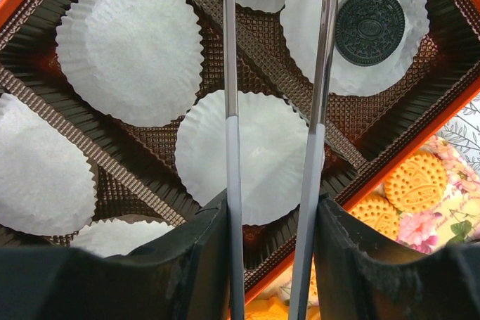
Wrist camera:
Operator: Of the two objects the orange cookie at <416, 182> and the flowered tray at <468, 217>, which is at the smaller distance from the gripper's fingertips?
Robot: the orange cookie
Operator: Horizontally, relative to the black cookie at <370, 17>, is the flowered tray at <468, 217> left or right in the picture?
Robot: right
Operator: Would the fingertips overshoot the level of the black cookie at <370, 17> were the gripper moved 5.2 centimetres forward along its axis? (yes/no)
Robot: no
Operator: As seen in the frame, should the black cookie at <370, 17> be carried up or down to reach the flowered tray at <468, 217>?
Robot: down
